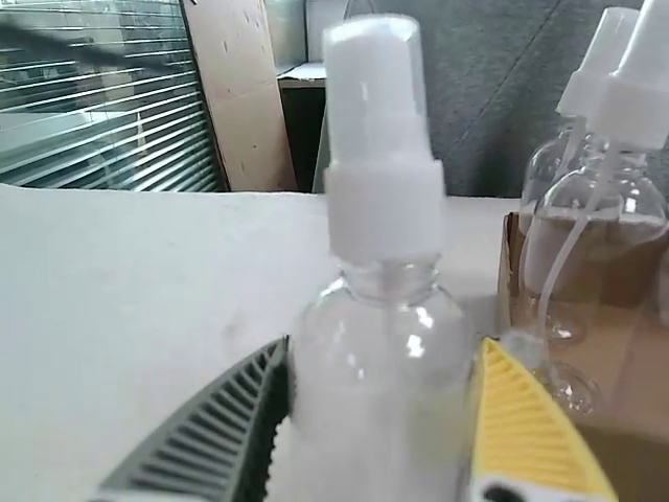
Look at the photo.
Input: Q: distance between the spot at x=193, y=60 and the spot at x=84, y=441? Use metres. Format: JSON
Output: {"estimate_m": 1.039}
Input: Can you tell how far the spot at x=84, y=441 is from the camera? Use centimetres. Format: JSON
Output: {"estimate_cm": 19.3}
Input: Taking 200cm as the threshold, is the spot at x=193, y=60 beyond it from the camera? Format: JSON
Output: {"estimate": false}
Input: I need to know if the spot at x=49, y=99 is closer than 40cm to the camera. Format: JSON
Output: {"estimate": false}
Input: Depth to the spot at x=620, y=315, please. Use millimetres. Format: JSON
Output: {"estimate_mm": 251}
